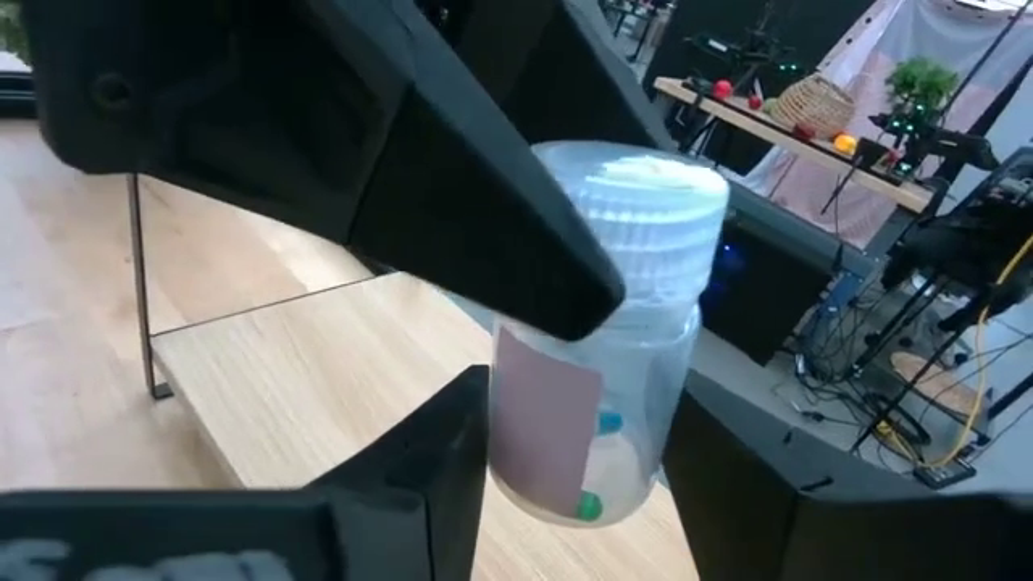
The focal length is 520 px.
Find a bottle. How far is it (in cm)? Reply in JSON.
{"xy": [583, 402], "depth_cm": 7.9}
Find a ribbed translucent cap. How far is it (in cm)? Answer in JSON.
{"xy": [648, 196], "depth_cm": 6.8}
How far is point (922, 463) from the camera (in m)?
2.00
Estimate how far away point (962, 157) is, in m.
2.00
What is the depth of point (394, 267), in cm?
7.2
